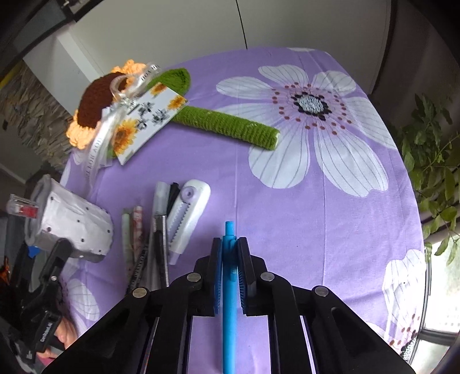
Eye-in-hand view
The white correction tape seen at (187, 213) measures 26 millimetres across.
The segment joining the white correction tape seen at (187, 213) and the card seen at (147, 121) has a length of 133 millimetres.
The overall length of the white correction tape seen at (187, 213) works out to 66 millimetres.
As the crow flies, the blue pen seen at (230, 291) to the green stem seen at (227, 127) is 146 millimetres.
The blue pen seen at (230, 291) appears at a camera distance of 111 millimetres.
From the lens, the green stem seen at (227, 127) is about 168 millimetres away.
